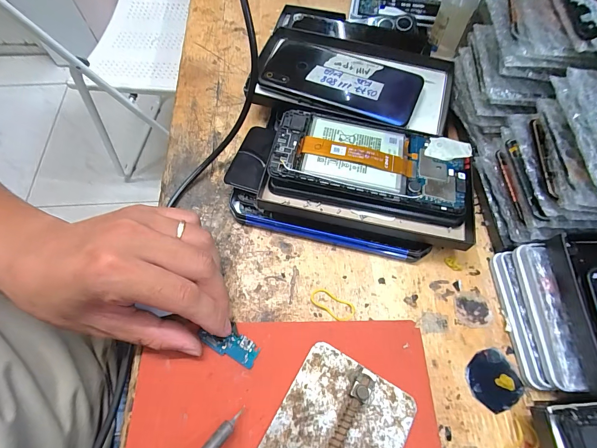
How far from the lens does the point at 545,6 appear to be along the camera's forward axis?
0.23 meters

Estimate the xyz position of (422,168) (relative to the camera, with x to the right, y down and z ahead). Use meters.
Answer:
(0.103, -0.046, 0.265)

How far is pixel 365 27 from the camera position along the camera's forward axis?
0.36m

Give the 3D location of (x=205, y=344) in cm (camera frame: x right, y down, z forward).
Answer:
(-6.8, 8.7, 23.2)

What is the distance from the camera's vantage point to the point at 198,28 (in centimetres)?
39.3

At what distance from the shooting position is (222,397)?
22.1 centimetres

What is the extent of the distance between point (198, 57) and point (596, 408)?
0.46 metres

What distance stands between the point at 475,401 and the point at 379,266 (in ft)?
0.37

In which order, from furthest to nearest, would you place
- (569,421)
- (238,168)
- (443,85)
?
(443,85) > (238,168) > (569,421)

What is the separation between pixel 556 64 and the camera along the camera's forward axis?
8.86 inches

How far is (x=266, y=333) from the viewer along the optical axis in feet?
0.78

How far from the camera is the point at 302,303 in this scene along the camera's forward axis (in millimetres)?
255

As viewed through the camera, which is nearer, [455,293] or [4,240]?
[4,240]

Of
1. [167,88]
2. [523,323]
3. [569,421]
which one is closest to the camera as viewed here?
[569,421]

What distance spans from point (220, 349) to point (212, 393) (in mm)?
28

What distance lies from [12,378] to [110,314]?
11.8cm

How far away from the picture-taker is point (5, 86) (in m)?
1.25

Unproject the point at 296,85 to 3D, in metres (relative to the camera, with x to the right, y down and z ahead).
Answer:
(-0.002, -0.136, 0.315)

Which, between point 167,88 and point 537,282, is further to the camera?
point 167,88

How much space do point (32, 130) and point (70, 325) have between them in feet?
4.85

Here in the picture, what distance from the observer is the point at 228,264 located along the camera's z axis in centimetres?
26.8

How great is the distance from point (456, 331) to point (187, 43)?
41.5 cm

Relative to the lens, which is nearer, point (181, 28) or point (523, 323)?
point (523, 323)
